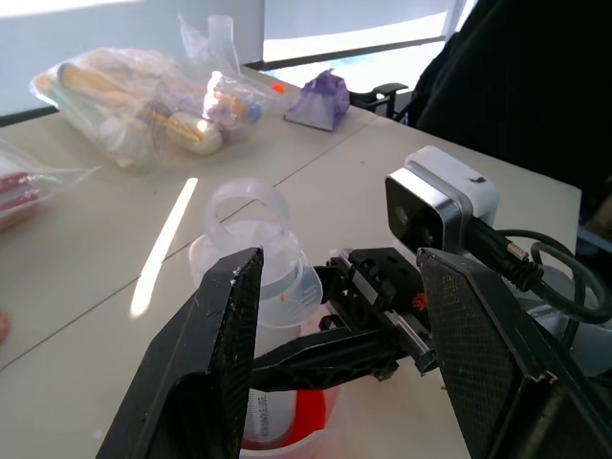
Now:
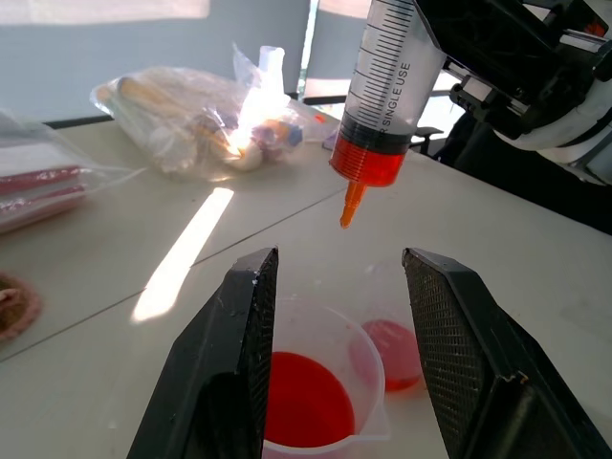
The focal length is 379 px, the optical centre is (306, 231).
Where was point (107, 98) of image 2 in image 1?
[48, 89]
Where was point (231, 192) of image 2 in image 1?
[195, 179]
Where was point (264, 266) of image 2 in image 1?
on the gripper
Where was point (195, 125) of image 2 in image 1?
[147, 113]
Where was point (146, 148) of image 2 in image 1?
[99, 142]
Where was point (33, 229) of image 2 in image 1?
out of view
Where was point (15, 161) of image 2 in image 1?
out of view
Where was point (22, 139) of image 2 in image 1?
out of view
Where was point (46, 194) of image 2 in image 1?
out of view
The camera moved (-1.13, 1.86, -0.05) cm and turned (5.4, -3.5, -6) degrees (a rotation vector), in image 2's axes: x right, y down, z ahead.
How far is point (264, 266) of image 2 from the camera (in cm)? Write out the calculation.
Same point in image 1: it moves with the camera, so can't triangulate
Depth ≈ 8.7 cm
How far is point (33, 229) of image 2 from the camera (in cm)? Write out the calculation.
Same point in image 1: out of view, so can't triangulate
Depth ≈ 41.8 cm
